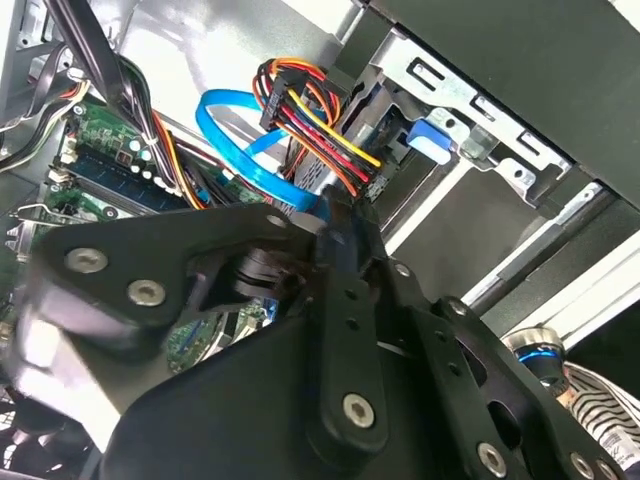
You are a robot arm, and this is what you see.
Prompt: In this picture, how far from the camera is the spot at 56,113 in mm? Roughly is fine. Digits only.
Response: 270

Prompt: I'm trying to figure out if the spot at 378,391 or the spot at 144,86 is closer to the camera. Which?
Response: spot at 378,391

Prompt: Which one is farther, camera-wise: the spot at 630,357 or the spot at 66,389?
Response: spot at 630,357

